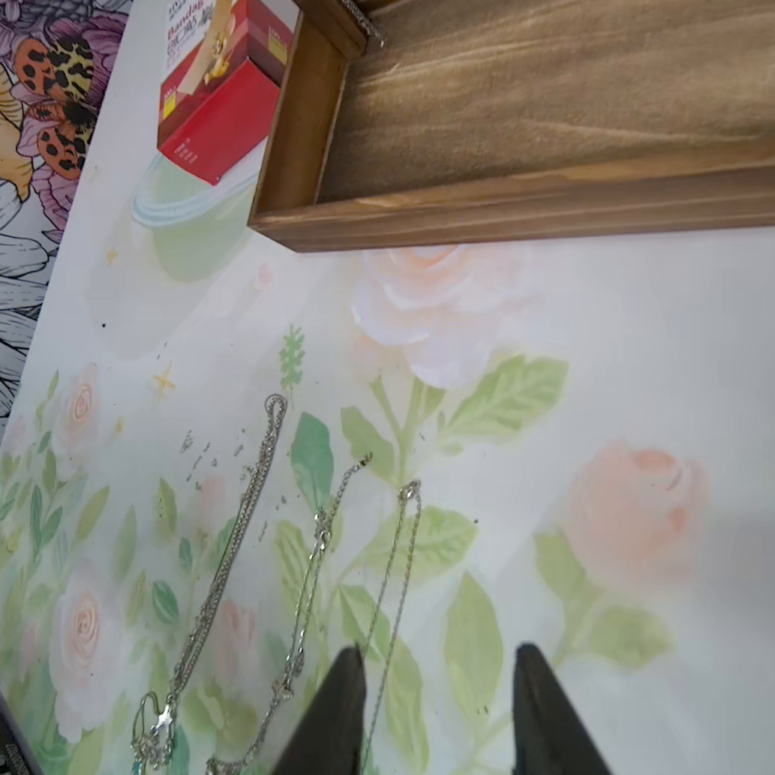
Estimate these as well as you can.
To bring the tool in line with the wooden stand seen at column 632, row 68, nudge it right.
The approach-axis offset between the TCP and the wooden stand is 6.7 inches.
In the gripper frame, the vertical correction needed to align with the wooden stand is 4.0 inches up.
